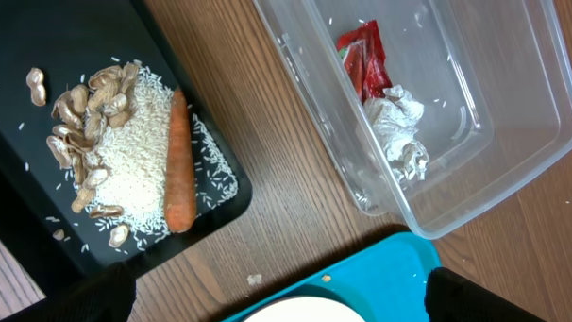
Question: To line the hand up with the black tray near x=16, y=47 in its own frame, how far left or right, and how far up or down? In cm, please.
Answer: 22.0 cm to the left, then 5.3 cm up

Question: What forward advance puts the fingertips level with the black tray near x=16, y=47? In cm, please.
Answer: 20.0 cm

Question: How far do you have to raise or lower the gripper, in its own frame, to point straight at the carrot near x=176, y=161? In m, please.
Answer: 0.040 m down

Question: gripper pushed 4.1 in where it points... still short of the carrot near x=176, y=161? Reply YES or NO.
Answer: YES

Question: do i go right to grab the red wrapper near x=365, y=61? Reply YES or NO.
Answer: YES

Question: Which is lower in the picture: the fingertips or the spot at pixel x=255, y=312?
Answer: the spot at pixel x=255, y=312

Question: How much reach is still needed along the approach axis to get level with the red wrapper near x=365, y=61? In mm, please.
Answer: 232 mm

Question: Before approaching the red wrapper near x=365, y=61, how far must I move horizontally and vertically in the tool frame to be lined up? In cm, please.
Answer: 7.9 cm to the right, then 3.8 cm up

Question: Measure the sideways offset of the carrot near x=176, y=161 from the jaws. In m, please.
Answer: 0.093 m to the left

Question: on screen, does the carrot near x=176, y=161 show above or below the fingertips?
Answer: above

